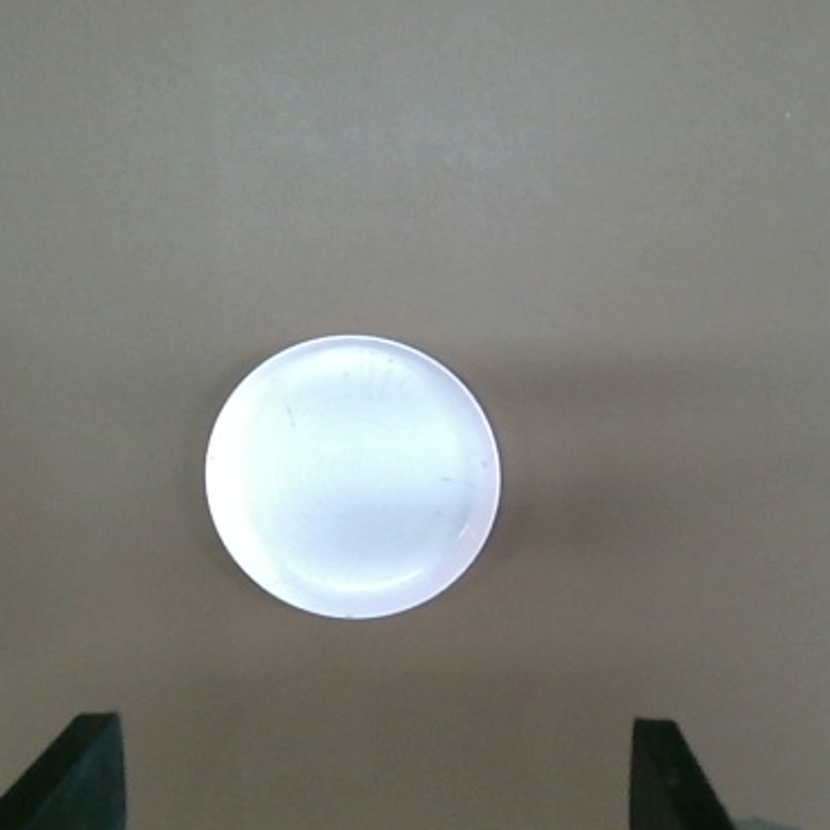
The round pale-pink plate has a width of 186 mm.
Relative to the camera, the round pale-pink plate sits at a depth of 559 mm.
